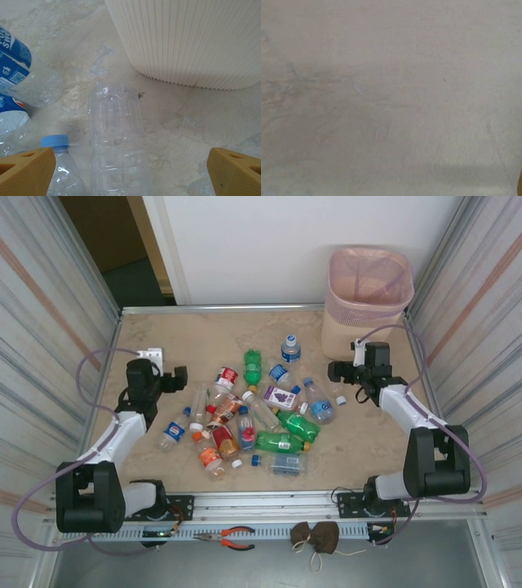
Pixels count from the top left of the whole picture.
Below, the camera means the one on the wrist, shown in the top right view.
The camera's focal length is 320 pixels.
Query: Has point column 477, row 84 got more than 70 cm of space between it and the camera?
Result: Nope
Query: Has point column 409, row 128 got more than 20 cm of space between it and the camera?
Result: Yep
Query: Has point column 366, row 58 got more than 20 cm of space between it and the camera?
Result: Yep
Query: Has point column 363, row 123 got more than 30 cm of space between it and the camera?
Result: Nope
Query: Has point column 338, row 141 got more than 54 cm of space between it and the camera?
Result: Nope
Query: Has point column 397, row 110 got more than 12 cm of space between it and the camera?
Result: Yep
